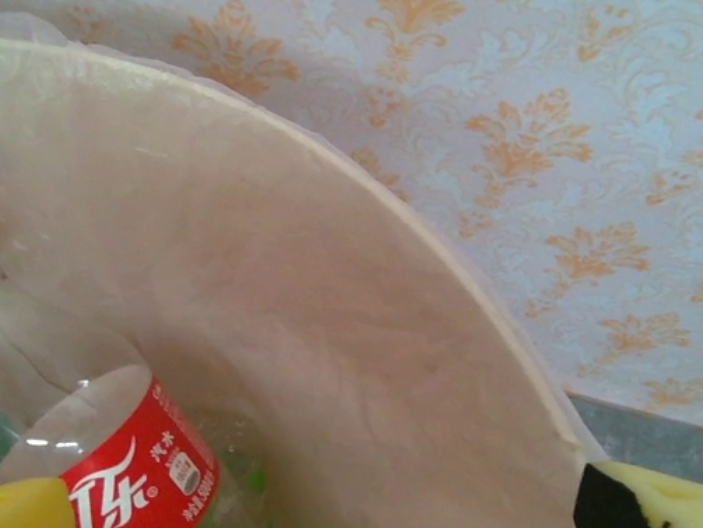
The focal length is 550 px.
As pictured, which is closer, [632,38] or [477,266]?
[632,38]

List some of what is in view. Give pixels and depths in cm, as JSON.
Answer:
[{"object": "bin", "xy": [404, 369], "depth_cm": 14.6}]

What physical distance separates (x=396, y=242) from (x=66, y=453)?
0.118 metres

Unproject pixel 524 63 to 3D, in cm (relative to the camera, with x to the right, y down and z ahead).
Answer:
(7.0, -8.2, 23.2)

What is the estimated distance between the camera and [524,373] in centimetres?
10.9

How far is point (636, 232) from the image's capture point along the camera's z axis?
11.83 inches

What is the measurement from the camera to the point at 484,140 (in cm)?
26.8

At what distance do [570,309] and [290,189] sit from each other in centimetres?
28.1

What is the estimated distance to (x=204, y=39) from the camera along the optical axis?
249 millimetres

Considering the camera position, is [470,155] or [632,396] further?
[632,396]

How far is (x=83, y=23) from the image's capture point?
0.251 meters

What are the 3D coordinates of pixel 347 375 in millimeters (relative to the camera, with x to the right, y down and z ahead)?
(-1, 34, 169)

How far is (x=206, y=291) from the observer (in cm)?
18.9

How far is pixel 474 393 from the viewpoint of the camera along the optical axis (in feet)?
0.413

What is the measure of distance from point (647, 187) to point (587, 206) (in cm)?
2.8

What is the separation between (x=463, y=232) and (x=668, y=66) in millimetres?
131

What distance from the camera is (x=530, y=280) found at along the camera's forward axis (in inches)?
13.78

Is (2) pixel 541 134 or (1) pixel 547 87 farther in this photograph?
(2) pixel 541 134
